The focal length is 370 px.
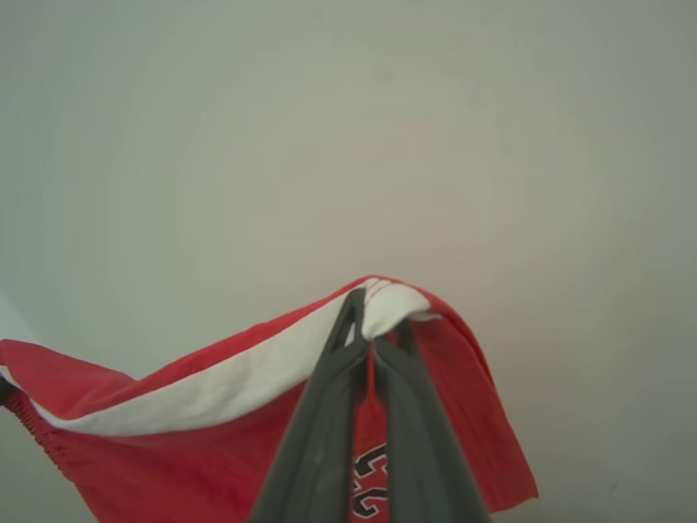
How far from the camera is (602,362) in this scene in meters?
0.212

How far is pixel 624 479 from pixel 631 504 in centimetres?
2.8

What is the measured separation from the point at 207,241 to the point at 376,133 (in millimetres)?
171

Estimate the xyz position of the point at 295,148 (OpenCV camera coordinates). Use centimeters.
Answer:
(-3.4, -7.3, 23.9)

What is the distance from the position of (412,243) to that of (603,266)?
0.362 ft

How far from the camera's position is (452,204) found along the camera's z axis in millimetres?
211

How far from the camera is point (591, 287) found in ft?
0.647

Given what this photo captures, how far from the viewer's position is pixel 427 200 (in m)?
0.217

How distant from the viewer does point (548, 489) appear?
0.270m

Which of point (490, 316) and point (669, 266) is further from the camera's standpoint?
point (490, 316)

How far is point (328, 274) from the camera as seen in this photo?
0.885 ft

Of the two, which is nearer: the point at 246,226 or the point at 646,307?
the point at 646,307

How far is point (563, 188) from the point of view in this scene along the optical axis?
0.183m

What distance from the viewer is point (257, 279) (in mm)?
301

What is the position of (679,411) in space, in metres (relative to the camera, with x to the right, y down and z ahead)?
(0.206, 0.094, 0.204)

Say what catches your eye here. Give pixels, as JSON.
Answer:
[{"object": "dark-edged number", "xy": [370, 479]}]

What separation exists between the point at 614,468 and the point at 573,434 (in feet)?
0.133

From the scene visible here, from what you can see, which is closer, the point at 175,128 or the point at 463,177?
the point at 463,177
